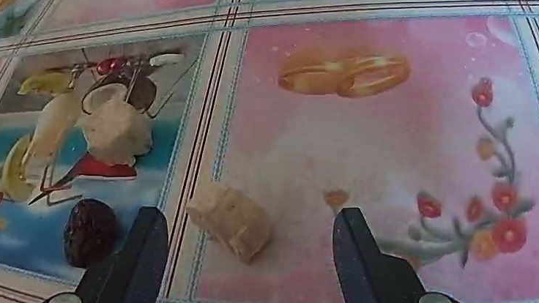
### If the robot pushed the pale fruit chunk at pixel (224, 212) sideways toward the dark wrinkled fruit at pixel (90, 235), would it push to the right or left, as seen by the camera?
left

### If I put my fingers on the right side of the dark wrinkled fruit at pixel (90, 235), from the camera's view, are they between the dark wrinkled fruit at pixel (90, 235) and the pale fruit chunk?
yes

